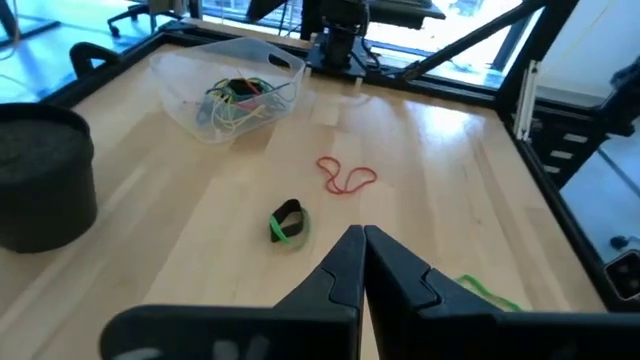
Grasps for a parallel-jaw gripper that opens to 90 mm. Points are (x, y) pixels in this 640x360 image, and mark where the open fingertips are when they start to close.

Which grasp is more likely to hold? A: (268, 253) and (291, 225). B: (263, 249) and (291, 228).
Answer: B

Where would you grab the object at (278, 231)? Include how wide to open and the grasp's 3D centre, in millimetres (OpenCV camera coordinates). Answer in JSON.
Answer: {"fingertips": [[261, 247], [291, 227]], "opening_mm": 41, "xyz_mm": [-49, 57, 345]}

